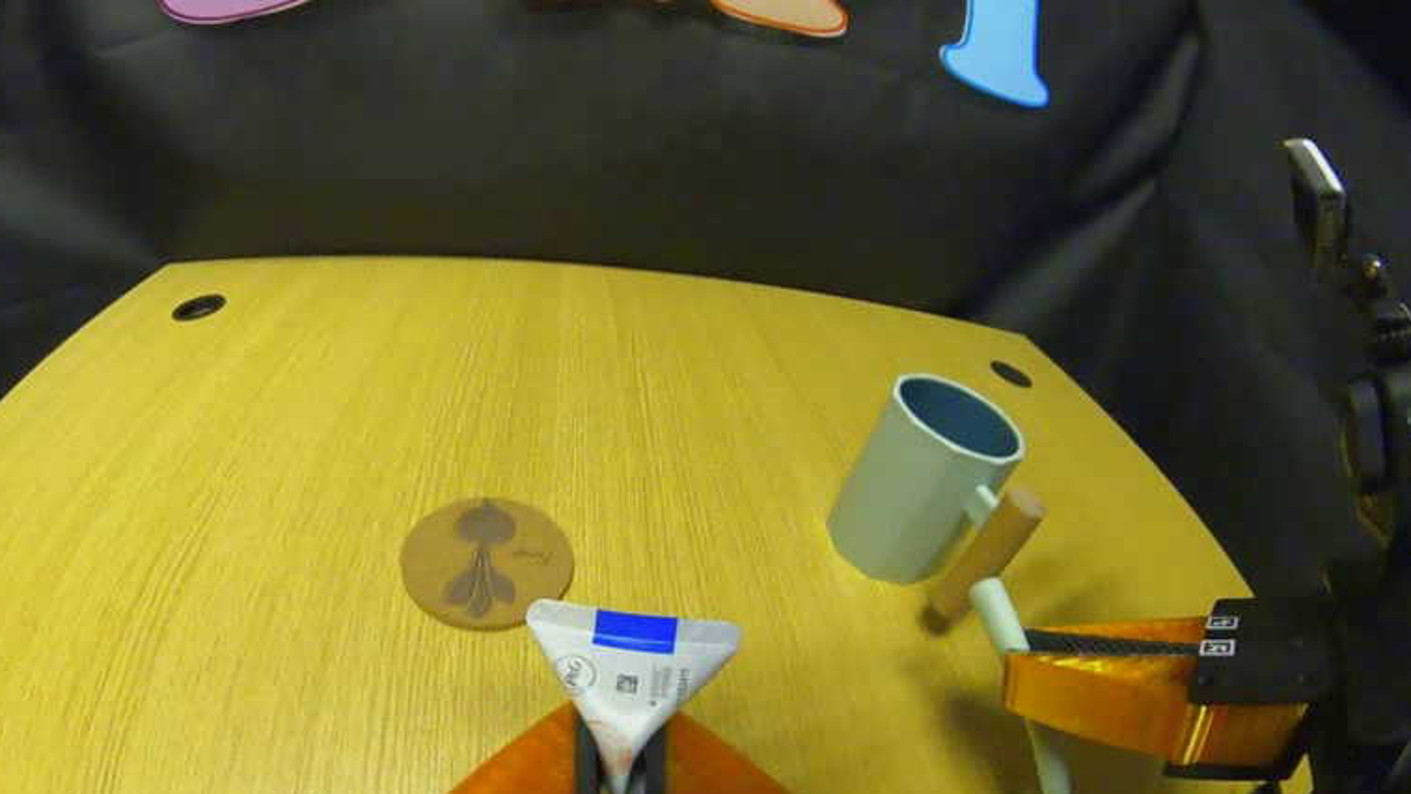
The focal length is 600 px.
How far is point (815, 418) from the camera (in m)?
0.42
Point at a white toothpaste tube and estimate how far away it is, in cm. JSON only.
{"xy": [636, 664], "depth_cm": 12.8}
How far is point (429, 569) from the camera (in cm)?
26.8
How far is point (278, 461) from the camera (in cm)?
31.2
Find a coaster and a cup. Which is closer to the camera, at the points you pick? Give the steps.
Coaster: at (487, 558), depth ≈ 27.9 cm
Cup: at (925, 492), depth ≈ 25.3 cm
Compare the depths: 25.3 < 27.9
Closer to the camera: cup
